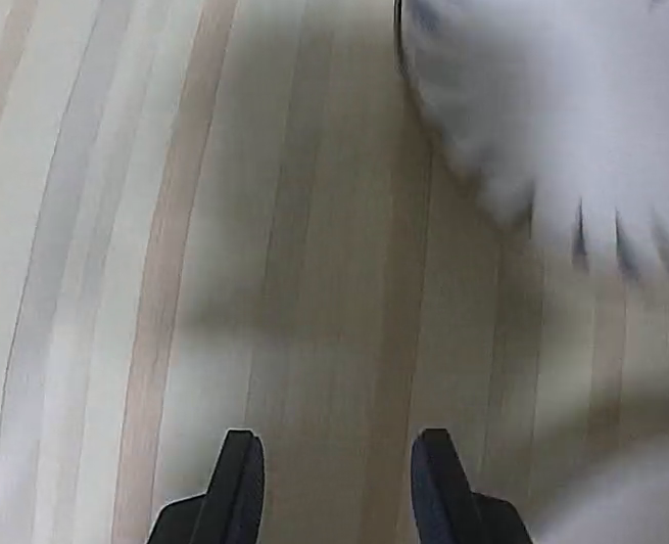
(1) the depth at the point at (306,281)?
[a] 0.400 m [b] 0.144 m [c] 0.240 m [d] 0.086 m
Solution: c
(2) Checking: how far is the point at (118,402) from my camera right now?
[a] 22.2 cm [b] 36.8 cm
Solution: a
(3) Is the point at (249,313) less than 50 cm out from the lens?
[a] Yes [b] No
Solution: a
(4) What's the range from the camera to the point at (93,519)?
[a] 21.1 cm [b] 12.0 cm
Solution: a
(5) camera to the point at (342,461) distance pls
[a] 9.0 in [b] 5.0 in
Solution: a
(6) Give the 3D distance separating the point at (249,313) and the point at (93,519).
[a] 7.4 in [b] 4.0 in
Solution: b
